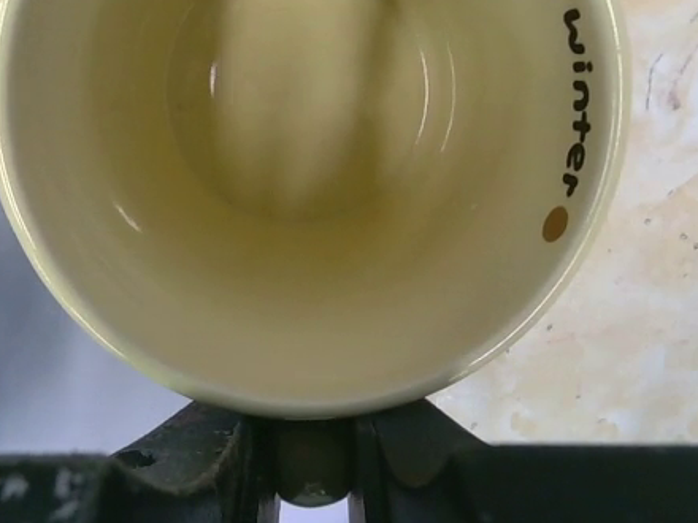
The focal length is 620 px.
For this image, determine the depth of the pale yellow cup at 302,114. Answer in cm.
approximately 14.4 centimeters
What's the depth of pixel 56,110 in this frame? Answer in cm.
approximately 9.7 centimeters
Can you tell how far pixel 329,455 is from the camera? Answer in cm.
approximately 10.6 centimeters
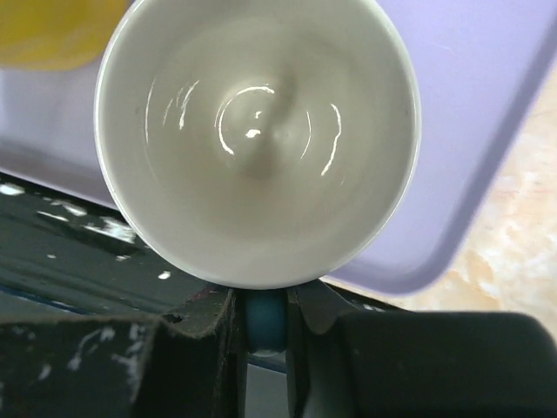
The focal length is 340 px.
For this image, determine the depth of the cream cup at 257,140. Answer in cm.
approximately 13.6 centimeters
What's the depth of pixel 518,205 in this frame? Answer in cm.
approximately 21.1 centimeters
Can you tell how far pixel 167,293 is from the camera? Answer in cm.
approximately 20.4 centimeters
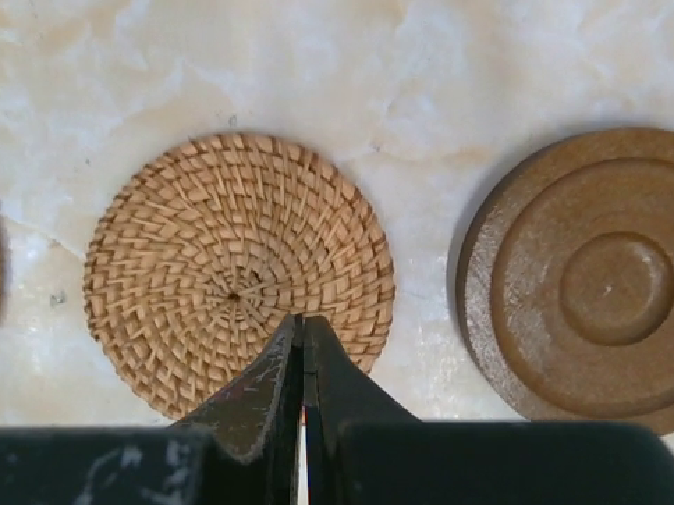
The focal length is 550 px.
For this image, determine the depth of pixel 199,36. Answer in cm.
approximately 17.8 centimeters
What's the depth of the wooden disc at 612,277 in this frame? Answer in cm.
approximately 19.1 centimeters
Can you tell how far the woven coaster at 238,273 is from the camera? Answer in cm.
approximately 18.8 centimeters
